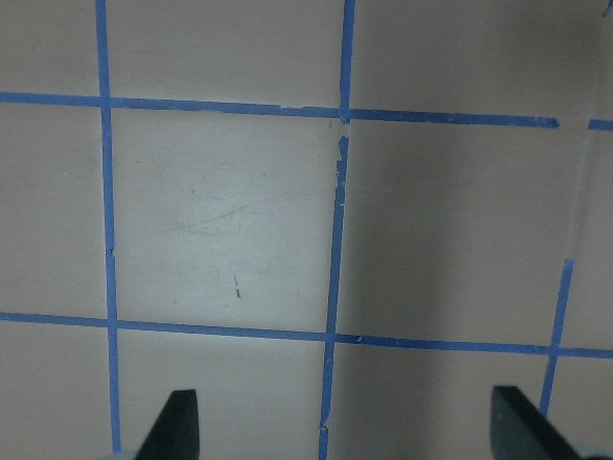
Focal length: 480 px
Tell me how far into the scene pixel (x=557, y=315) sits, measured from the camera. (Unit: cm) Approx. 51.0 centimetres
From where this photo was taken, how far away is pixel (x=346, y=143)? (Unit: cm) Approx. 47.8 centimetres
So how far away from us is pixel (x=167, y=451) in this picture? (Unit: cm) Approx. 11.6 centimetres
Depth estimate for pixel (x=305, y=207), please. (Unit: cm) Approx. 49.4 centimetres
